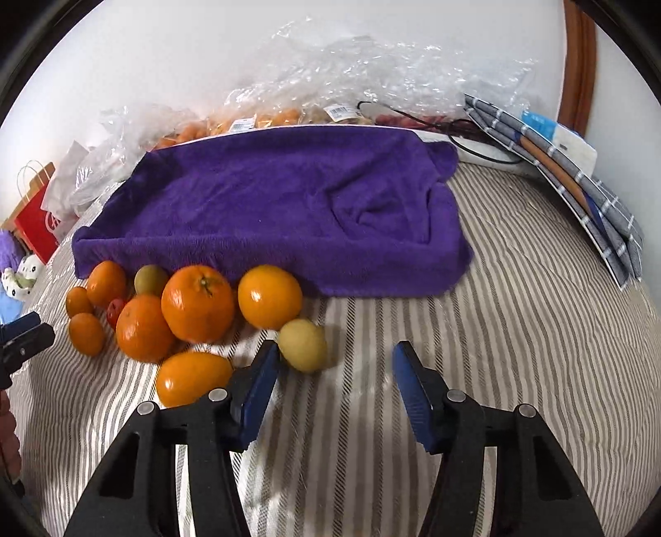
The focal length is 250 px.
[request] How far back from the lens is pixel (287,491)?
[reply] 82 millimetres
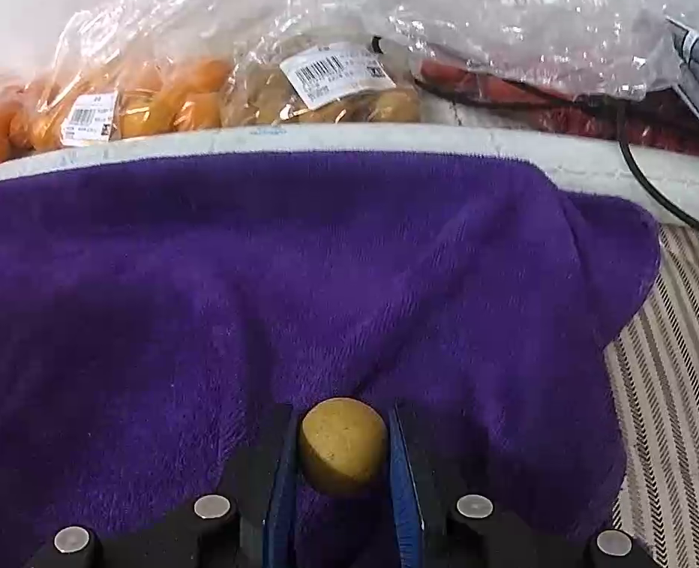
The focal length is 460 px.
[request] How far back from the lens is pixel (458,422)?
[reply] 126 millimetres
